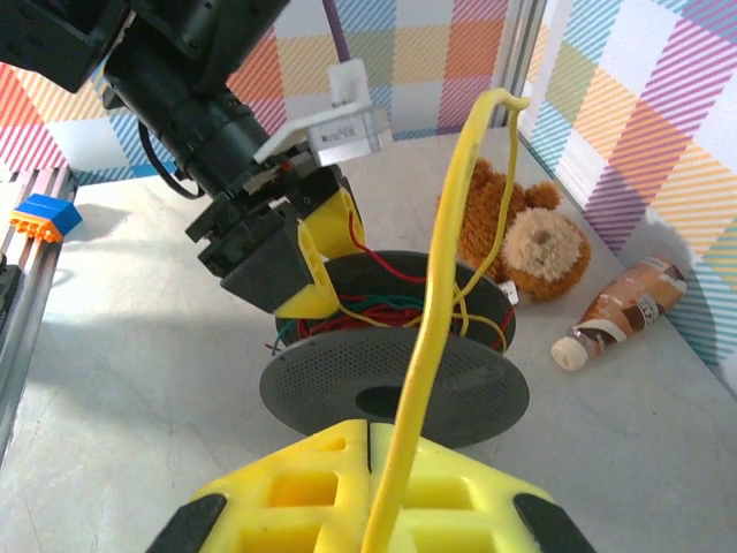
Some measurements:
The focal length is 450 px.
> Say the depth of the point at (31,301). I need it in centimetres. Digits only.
53.5
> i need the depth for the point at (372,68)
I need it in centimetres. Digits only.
70.0
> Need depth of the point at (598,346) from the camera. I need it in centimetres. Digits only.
45.8
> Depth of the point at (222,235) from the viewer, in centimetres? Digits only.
26.7
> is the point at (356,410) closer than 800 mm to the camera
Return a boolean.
True
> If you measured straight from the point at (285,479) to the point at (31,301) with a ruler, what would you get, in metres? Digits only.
0.603
